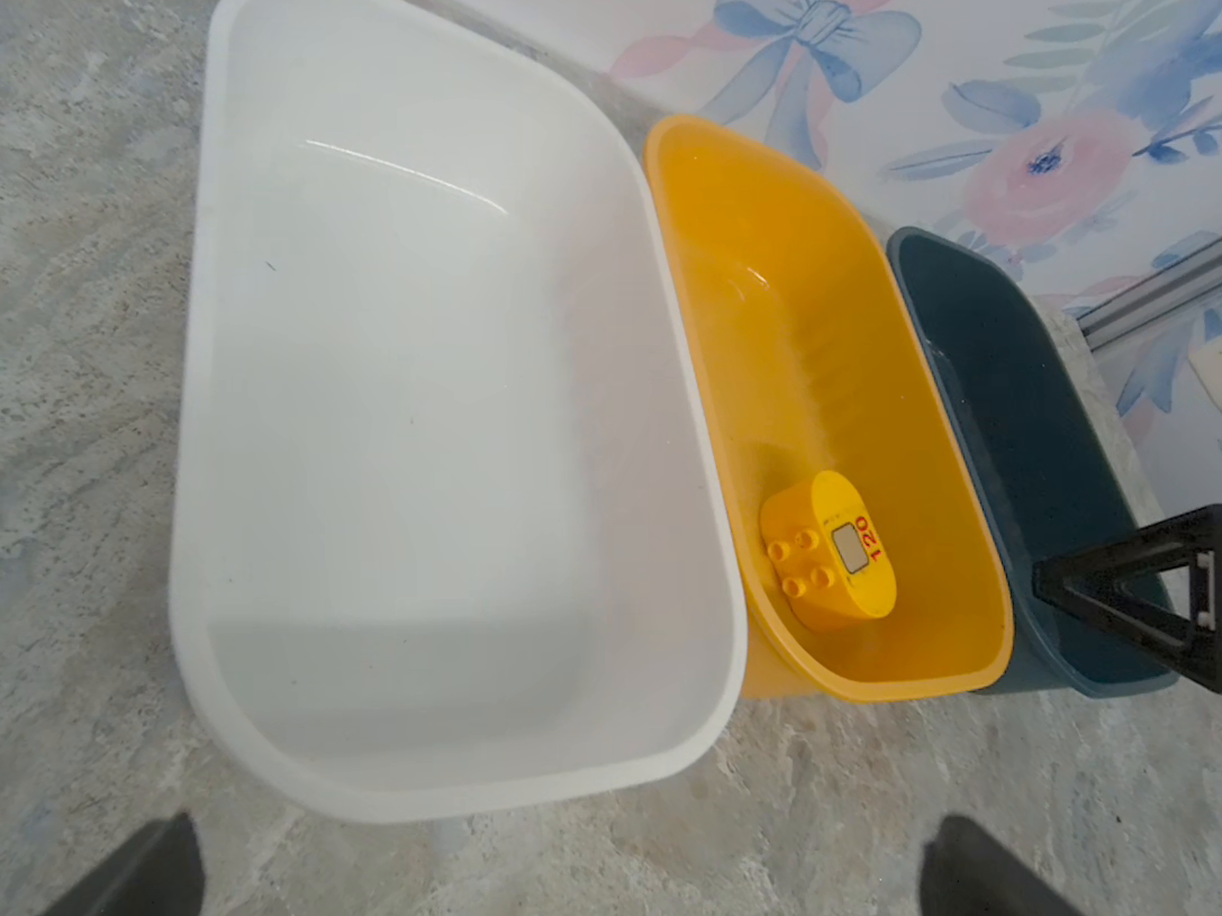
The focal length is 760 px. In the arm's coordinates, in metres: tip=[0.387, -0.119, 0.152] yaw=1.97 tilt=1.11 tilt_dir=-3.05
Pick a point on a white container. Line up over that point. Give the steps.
White container: pixel (460, 620)
Where the gripper would land: (273, 901)
Gap right in the picture ≈ 0.046 m
Gap up in the picture ≈ 0.075 m
Picture right, in the arm's axes = (cos(yaw), sin(yaw)) = (cos(1.97), sin(1.97)) = (-0.389, 0.921)
Picture up, in the arm's axes = (-sin(yaw), cos(yaw)) = (-0.921, -0.389)
Move = gap right × picture right + gap up × picture up = 0.046 × (-0.389, 0.921) + 0.075 × (-0.921, -0.389) = (-0.087, 0.013) m
Goal = tip + move = (0.387, -0.119) + (-0.087, 0.013) = (0.300, -0.106) m
Distance to move = √((-0.087)² + 0.013²) = 0.088 m
Already lined up (within 0.02 m)? 0.088 ≥ 0.02, so no
